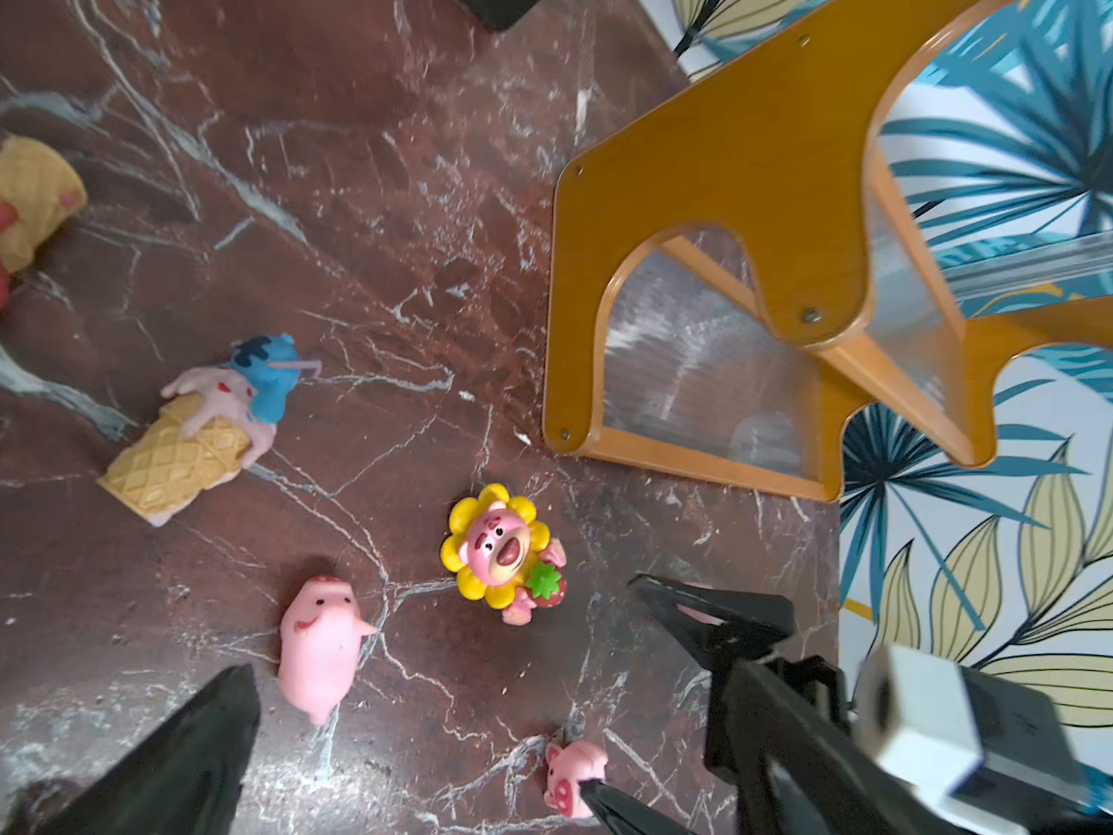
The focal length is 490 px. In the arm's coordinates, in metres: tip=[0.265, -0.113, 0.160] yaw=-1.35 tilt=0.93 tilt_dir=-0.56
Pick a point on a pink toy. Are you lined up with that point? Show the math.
Pink toy: at (325, 626)
Where the gripper would land, going straight down: (247, 580)
Offset right in the image ≈ 0.022 m
Offset up in the image ≈ -0.016 m
Image right, in the arm's axes = (cos(yaw), sin(yaw)) = (cos(-1.35), sin(-1.35)) = (0.219, -0.976)
Image up, in the arm's axes = (-sin(yaw), cos(yaw)) = (0.976, 0.219)
Move = offset right × image right + offset up × image up = 0.022 × (0.219, -0.976) + (-0.016) × (0.976, 0.219) = (-0.011, -0.025) m
Target = tip + move = (0.265, -0.113) + (-0.011, -0.025) = (0.254, -0.138) m
Length of the move = √((-0.011)² + (-0.025)²) = 0.027 m
Lined up (within 0.02 m)? 0.027 ≥ 0.02, so no
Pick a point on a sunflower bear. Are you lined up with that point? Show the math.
Sunflower bear: at (503, 554)
Where the gripper would land, going straight down: (247, 580)
Offset right in the image ≈ 0.111 m
Offset up in the image ≈ 0.003 m
Image right, in the arm's axes = (cos(yaw), sin(yaw)) = (cos(-1.35), sin(-1.35)) = (0.219, -0.976)
Image up, in the arm's axes = (-sin(yaw), cos(yaw)) = (0.976, 0.219)
Move = offset right × image right + offset up × image up = 0.111 × (0.219, -0.976) + 0.003 × (0.976, 0.219) = (0.027, -0.108) m
Target = tip + move = (0.265, -0.113) + (0.027, -0.108) = (0.292, -0.221) m
Length of the move = √(0.027² + (-0.108)²) = 0.111 m
Lined up (within 0.02 m)? 0.111 ≥ 0.02, so no
